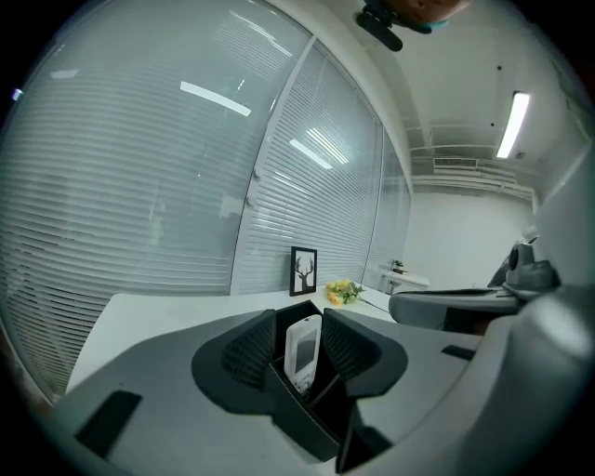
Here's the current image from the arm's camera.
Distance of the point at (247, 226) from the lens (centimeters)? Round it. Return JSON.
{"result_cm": 43}
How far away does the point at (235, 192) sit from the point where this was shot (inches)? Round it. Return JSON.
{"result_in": 16}
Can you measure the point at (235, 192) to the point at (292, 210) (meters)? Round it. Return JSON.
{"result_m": 0.23}
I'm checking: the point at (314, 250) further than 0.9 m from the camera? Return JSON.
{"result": false}
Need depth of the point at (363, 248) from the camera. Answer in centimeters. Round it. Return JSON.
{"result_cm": 109}
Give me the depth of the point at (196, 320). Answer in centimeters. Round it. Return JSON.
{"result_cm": 26}
